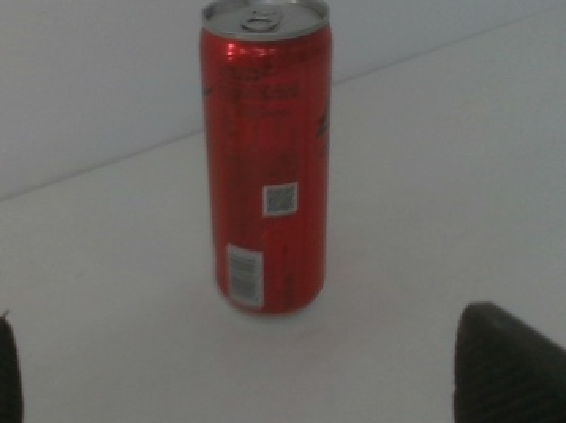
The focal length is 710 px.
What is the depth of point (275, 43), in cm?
27.7
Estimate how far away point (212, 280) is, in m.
0.386
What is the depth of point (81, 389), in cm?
33.1
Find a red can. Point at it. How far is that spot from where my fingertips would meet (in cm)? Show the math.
Where the fingertips would meet: at (242, 356), depth ≈ 11.9 cm
Red can: at (266, 33), depth ≈ 27.8 cm
Forward = object depth - fingertip depth = 27.8 - 11.9 = 15.9 cm
Right of the fingertips ≈ 1.4 cm
Down from the fingertips ≈ -8.7 cm
Total distance = √(forward² + right² + down²) = √(15.9² + 1.4² + (-8.7)²) = 18.2 cm
